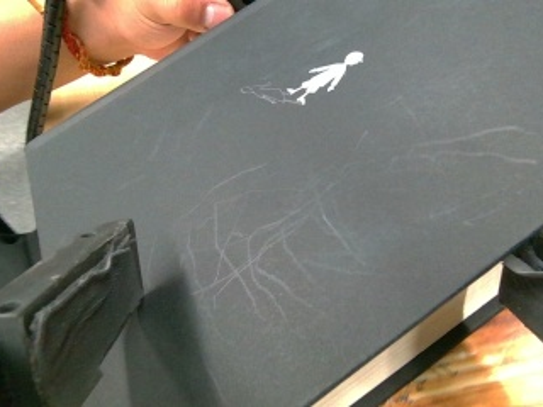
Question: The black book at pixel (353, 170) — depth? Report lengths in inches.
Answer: 3.9 in.

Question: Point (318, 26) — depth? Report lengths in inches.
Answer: 6.0 in.

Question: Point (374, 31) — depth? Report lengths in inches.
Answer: 5.4 in.

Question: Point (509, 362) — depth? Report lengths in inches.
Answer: 6.2 in.

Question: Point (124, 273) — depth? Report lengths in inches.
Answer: 3.3 in.

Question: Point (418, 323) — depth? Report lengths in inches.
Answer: 2.9 in.

